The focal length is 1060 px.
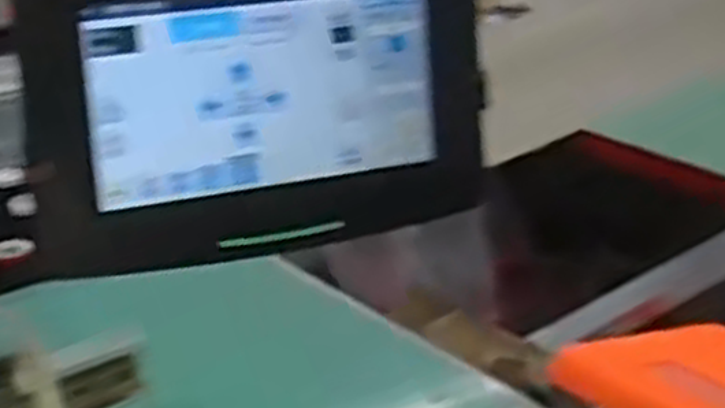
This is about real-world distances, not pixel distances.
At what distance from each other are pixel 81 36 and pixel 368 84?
128 millimetres

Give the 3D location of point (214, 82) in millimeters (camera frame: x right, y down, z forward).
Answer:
(-63, -51, 443)

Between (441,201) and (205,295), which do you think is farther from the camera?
(205,295)

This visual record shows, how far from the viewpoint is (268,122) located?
1.493 feet

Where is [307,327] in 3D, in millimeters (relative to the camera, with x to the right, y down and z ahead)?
(-35, 76, 671)

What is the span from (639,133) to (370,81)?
2.173 metres

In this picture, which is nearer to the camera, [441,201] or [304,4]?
[304,4]

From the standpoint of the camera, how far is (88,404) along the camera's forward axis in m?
0.596

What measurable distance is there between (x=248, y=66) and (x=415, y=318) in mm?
937

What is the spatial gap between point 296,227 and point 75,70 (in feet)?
0.411

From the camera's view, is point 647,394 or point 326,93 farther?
point 647,394

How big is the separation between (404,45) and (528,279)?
0.988 meters

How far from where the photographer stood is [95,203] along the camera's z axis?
0.429 metres

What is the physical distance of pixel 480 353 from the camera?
130.5cm

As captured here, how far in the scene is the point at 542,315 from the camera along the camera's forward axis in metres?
1.423

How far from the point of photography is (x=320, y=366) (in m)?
0.655

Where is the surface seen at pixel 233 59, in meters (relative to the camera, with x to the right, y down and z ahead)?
(-0.055, -0.061, 0.444)

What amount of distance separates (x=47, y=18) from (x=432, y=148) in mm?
183

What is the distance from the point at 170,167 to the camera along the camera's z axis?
441 millimetres

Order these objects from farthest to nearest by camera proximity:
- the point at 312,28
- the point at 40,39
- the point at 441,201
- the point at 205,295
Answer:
the point at 205,295 > the point at 441,201 > the point at 312,28 > the point at 40,39

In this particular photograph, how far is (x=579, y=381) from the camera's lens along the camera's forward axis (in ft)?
2.339

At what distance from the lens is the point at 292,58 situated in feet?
1.485

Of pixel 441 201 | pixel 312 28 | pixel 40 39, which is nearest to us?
pixel 40 39
